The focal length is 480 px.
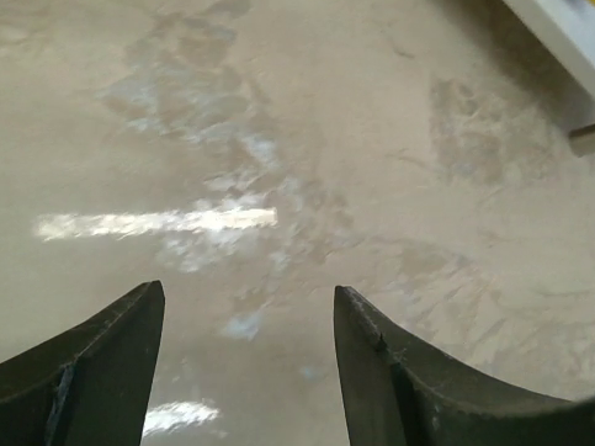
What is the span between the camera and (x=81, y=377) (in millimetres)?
83

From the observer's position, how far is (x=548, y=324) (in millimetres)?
381

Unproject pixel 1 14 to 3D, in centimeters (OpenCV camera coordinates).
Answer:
(-14.3, -10.1, 22.2)

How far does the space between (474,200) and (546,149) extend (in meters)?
0.105

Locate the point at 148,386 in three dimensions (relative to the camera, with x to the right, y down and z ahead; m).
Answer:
(-0.041, 0.045, 0.131)

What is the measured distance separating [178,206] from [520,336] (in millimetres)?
271

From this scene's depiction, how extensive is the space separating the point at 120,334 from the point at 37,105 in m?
0.169

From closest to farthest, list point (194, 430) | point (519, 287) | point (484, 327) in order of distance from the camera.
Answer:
point (194, 430) < point (484, 327) < point (519, 287)

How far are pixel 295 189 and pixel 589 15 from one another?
10.18 inches

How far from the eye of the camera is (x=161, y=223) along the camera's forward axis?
24.5 centimetres

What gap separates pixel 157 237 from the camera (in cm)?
24.3

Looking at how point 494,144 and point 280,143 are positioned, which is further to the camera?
point 494,144

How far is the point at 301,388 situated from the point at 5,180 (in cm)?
18.6

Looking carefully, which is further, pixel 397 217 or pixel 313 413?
pixel 397 217

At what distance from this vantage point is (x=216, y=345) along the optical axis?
250 mm

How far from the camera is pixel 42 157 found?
22.2 centimetres

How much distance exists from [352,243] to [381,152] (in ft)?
0.221

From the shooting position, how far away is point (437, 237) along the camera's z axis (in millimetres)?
338

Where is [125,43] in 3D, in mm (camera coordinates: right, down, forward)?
(-92, -96, 250)

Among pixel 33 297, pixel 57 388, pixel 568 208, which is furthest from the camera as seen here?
pixel 568 208

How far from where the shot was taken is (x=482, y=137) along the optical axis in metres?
0.376

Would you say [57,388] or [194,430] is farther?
[194,430]

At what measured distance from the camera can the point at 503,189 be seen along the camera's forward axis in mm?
379
